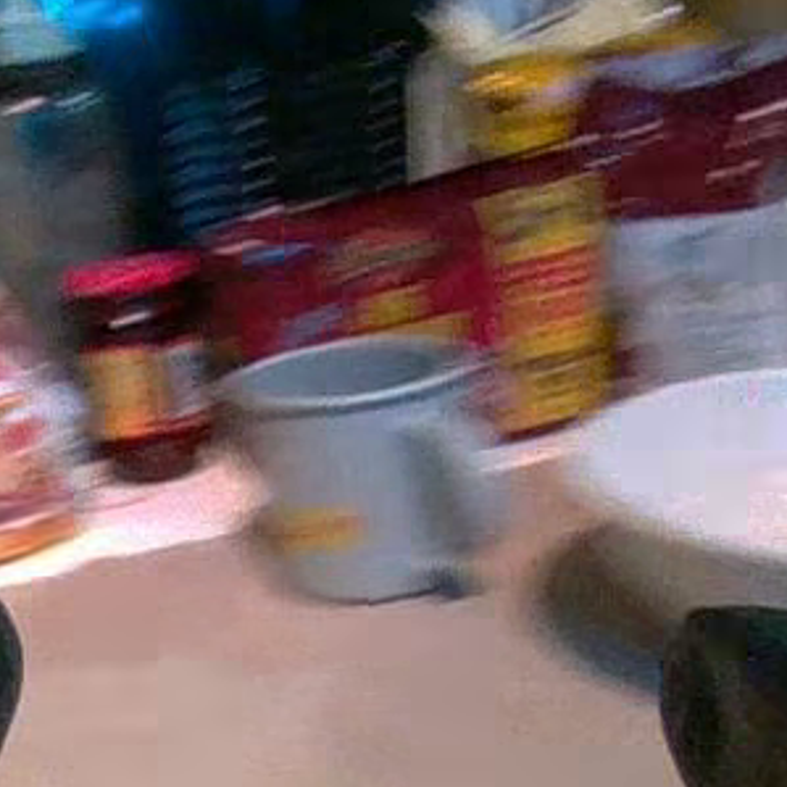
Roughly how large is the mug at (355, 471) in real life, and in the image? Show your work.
Real size: about 7.6 cm
Edges: (267, 489), (489, 446)
Size in pixels = sqrt((489 - 267)^2 + (489 - 446)^2) = 226 px
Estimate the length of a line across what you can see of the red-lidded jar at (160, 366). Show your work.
Real size: about 5.9 cm
Edges: (84, 373), (205, 362)
Size in pixels = sqrt((205 - 84)^2 + (373 - 362)^2) = 121 px
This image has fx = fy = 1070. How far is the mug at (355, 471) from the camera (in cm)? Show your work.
Depth = focal length * real size / size in pixels = 1070 * 7.6 / 226 = 36.0 cm
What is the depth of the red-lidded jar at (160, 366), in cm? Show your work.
Depth = focal length * real size / size in pixels = 1070 * 5.9 / 121 = 52.2 cm
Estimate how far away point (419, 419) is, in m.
0.337
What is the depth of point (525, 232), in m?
0.474
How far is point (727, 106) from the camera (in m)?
0.466
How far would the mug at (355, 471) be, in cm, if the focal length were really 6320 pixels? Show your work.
Depth = focal length * real size / size in pixels = 6320 * 7.6 / 226 = 212.5 cm
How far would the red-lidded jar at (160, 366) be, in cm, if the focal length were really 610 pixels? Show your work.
Depth = focal length * real size / size in pixels = 610 * 5.9 / 121 = 29.7 cm
